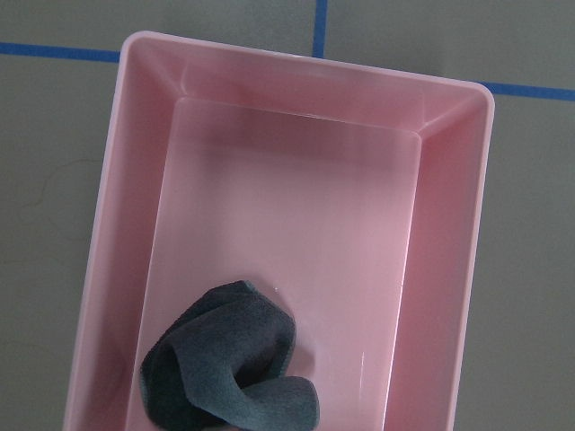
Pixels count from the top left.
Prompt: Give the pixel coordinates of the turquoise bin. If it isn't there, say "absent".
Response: absent

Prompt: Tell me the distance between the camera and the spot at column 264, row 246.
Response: Maybe 14.4 inches.

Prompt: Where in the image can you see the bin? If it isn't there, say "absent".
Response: column 135, row 224

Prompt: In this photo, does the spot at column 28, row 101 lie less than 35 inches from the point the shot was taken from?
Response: yes

